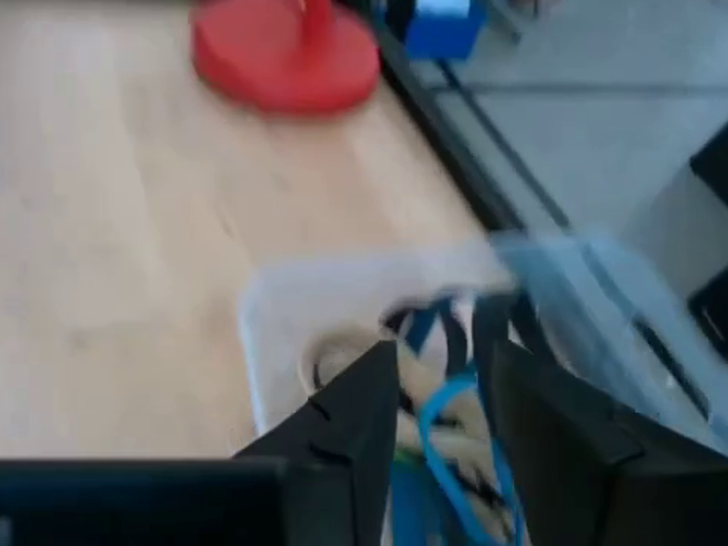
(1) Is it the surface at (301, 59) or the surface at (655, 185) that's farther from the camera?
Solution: Between the surface at (301, 59) and the surface at (655, 185), the object deeper in the scene is the surface at (655, 185).
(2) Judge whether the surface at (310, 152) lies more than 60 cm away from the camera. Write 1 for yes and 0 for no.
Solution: 0
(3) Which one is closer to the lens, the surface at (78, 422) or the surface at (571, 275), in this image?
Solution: The nearer to the camera, of the surface at (78, 422) and the surface at (571, 275), is the surface at (78, 422).
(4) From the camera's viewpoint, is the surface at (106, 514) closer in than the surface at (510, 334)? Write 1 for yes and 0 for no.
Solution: 1
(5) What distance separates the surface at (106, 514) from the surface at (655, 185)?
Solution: The vector from the surface at (106, 514) to the surface at (655, 185) has a length of 234.4 cm.
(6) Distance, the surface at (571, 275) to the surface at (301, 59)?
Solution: In the real scene, the surface at (571, 275) and the surface at (301, 59) are separated by 25.0 cm, point to point.
